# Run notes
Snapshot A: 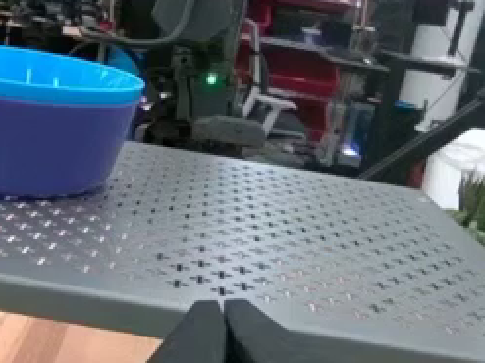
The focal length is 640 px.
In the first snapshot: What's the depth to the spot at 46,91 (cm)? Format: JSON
{"answer_cm": 24.8}
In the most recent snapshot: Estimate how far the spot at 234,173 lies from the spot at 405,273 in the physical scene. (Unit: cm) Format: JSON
{"answer_cm": 13.9}
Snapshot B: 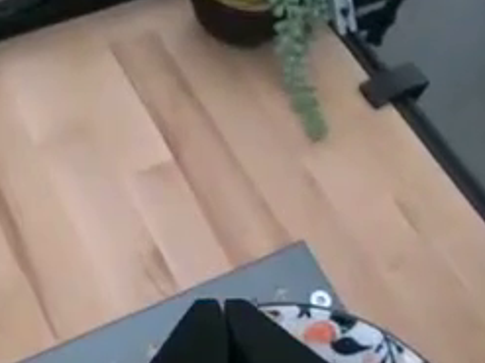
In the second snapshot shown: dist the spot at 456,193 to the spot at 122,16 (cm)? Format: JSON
{"answer_cm": 31.4}
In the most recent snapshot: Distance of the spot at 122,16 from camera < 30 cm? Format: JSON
{"answer": false}
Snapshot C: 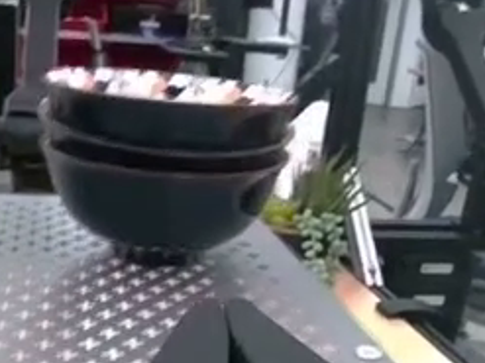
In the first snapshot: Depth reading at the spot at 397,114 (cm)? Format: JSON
{"answer_cm": 379.6}
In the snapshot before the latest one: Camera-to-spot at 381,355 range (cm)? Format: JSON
{"answer_cm": 20.6}
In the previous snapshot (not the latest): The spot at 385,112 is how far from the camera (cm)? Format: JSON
{"answer_cm": 55.5}
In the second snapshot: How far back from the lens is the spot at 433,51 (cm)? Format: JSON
{"answer_cm": 181.3}
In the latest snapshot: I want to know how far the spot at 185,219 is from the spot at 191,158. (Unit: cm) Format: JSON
{"answer_cm": 2.9}
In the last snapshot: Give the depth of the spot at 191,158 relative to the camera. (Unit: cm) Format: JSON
{"answer_cm": 25.2}
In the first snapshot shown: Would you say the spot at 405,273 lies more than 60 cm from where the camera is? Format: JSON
{"answer": false}
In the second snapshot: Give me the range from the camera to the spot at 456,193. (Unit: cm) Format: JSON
{"answer_cm": 52.4}
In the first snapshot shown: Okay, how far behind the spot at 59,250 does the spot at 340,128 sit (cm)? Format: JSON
{"answer_cm": 339.8}
